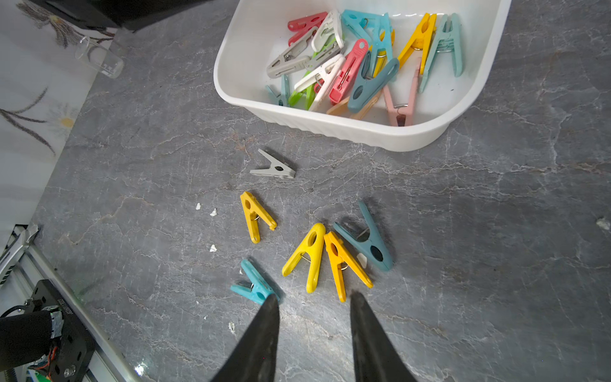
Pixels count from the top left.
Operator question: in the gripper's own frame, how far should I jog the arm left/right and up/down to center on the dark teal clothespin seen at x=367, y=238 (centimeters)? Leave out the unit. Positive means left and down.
(-5.1, +4.0)

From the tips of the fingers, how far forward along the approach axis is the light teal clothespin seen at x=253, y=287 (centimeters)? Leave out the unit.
9.1

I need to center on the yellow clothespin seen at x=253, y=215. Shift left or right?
left

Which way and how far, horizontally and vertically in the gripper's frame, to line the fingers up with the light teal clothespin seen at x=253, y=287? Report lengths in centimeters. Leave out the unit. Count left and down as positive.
(+5.9, +9.8)

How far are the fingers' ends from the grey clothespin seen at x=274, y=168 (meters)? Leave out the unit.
0.166

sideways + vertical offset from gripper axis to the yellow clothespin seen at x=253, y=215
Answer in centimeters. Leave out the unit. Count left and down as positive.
(+6.6, +4.9)

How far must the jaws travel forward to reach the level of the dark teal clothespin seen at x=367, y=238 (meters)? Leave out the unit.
0.094

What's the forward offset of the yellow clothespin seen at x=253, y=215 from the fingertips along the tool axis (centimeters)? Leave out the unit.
14.1

